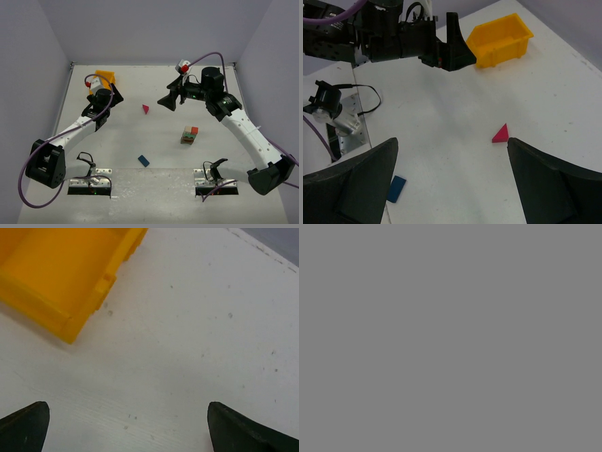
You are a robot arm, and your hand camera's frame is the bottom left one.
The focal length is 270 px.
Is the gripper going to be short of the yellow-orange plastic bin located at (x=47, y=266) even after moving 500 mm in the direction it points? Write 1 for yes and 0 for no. 0
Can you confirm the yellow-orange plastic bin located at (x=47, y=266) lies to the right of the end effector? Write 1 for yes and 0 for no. 0
